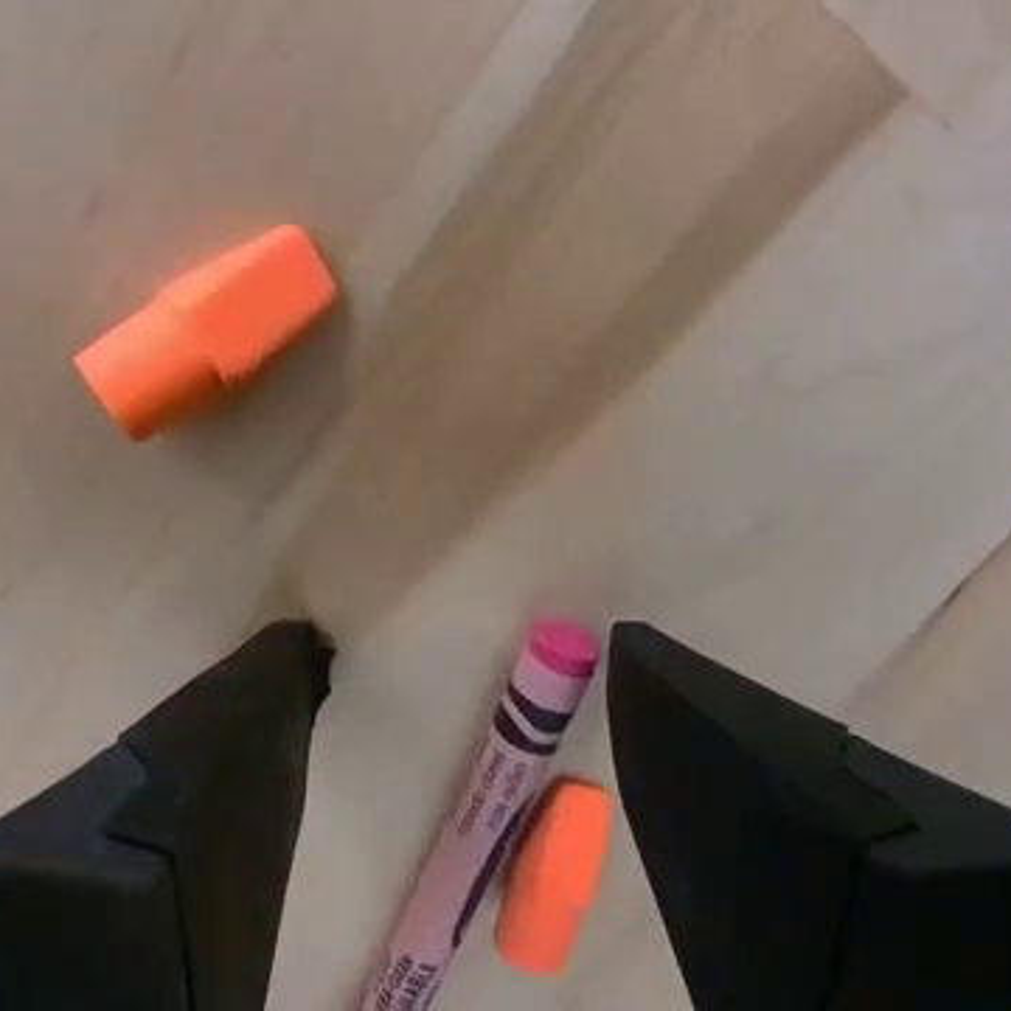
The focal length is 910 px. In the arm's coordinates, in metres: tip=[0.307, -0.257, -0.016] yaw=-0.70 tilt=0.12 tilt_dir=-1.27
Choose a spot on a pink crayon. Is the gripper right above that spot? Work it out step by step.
Pink crayon: at (495, 787)
Spot straight below the gripper: (466, 671)
Gap right in the picture ≈ 0.003 m
Gap up in the picture ≈ -0.013 m
Picture right, in the arm's axes = (cos(yaw), sin(yaw)) = (cos(-0.70), sin(-0.70)) = (0.765, -0.644)
Picture up, in the arm's axes = (-sin(yaw), cos(yaw)) = (0.644, 0.765)
Move = gap right × picture right + gap up × picture up = 0.003 × (0.765, -0.644) + (-0.013) × (0.644, 0.765) = (-0.006, -0.012) m
Target = tip + move = (0.307, -0.257) + (-0.006, -0.012) = (0.301, -0.269) m
Distance to move = √((-0.006)² + (-0.012)²) = 0.013 m
Lined up (within 0.02 m)? 0.013 < 0.02, so yes
